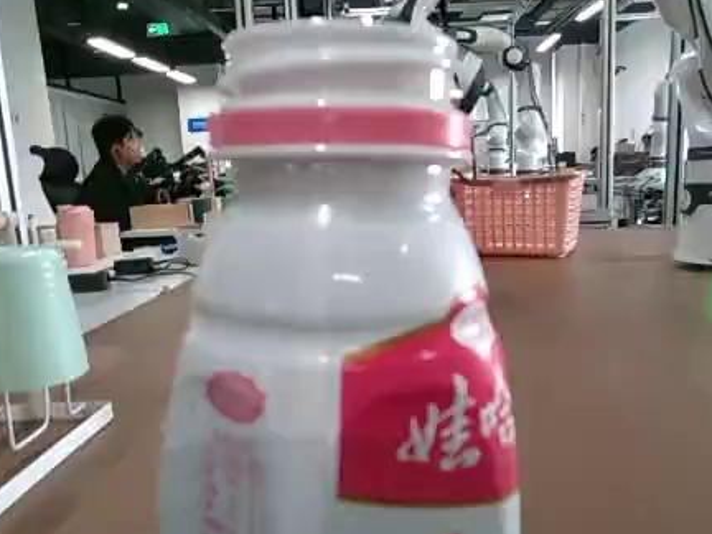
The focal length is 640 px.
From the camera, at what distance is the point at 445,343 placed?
8.6 cm

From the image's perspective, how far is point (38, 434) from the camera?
50.7 centimetres

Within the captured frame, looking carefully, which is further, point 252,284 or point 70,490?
point 70,490

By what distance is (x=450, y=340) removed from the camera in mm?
86

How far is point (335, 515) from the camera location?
0.271 ft

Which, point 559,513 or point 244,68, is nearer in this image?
point 244,68

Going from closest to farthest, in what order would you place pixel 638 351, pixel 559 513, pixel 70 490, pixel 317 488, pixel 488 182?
pixel 317 488, pixel 559 513, pixel 70 490, pixel 638 351, pixel 488 182

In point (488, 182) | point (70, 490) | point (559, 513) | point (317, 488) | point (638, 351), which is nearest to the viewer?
point (317, 488)

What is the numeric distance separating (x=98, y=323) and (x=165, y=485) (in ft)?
3.026

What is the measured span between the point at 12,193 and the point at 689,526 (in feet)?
2.221

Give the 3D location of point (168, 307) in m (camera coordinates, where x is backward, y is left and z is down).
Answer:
(-1.031, 0.299, 0.066)

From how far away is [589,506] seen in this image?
14.28 inches

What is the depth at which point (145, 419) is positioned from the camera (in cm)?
54.6

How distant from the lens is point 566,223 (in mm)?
1294

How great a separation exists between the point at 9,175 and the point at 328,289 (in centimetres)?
69.6

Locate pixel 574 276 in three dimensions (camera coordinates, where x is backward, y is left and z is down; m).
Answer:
(-1.100, -0.379, 0.016)

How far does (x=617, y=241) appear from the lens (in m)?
1.505

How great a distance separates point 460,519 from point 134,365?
2.232 ft

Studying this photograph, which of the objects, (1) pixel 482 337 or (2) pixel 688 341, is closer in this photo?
(1) pixel 482 337

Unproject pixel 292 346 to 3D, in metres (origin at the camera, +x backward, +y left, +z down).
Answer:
(-0.085, 0.008, 0.011)

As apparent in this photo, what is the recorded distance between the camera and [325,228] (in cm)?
8.8

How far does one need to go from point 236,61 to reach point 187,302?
3.272ft

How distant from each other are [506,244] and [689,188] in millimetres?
375
